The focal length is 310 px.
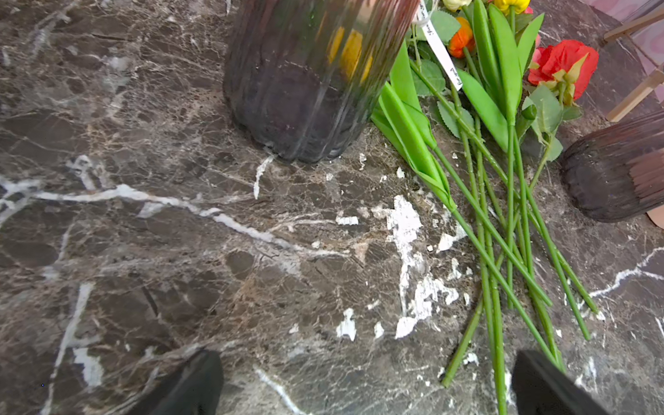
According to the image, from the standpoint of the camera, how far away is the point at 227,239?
0.208 m

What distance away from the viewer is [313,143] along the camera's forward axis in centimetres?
19.9

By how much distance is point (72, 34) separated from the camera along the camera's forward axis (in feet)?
0.700

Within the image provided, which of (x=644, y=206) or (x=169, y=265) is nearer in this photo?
(x=169, y=265)

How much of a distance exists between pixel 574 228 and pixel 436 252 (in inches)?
7.90

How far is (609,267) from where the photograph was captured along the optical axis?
0.330m

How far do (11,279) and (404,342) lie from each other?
0.725ft

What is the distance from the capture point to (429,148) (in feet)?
0.941

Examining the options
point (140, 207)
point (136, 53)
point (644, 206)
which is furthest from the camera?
point (644, 206)

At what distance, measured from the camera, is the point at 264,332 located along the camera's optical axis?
200 millimetres

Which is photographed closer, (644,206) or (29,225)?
(29,225)

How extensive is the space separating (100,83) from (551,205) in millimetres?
414

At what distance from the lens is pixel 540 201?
12.57 inches

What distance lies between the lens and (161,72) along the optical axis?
22.5 cm

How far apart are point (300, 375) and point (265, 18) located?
18.6cm

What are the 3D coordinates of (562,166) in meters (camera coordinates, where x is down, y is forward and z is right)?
(-0.047, 0.349, 0.282)

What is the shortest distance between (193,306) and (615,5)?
911 mm

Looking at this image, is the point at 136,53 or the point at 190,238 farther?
the point at 136,53

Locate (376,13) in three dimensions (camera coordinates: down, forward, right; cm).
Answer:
(-7.9, 13.0, 2.0)

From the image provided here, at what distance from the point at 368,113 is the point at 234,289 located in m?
0.132

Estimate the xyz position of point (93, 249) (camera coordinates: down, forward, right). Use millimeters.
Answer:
(20, 185, -126)

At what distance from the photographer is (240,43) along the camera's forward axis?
0.171m

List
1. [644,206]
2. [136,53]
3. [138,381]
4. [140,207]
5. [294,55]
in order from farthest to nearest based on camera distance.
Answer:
[644,206]
[136,53]
[140,207]
[138,381]
[294,55]
